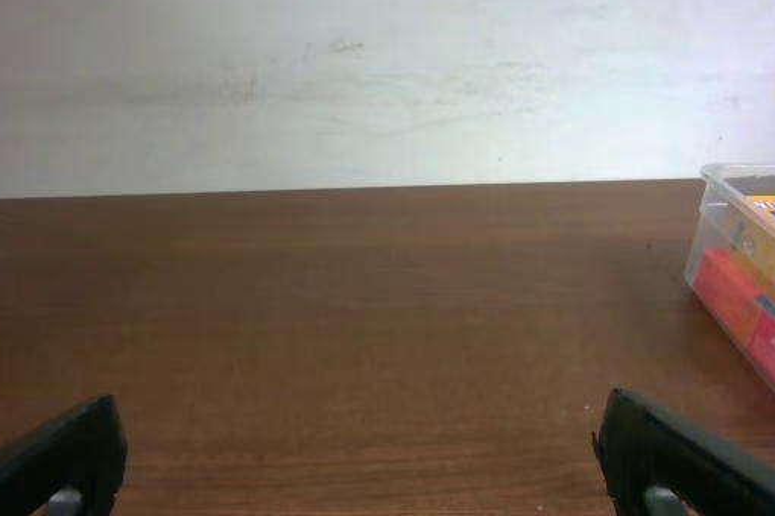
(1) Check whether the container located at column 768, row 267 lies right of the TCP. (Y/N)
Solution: Y
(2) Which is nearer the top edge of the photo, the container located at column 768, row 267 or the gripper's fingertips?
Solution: The container located at column 768, row 267 is nearer the top of the photo than the gripper's fingertips.
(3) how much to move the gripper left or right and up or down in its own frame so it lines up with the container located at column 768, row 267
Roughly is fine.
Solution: To line the gripper up with the container located at column 768, row 267 in its own frame, it should move 268 mm right and 85 mm down.
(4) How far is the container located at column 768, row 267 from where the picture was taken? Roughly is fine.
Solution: The camera sees the container located at column 768, row 267 at a depth of 325 mm.
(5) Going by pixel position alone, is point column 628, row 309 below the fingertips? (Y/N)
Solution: N.
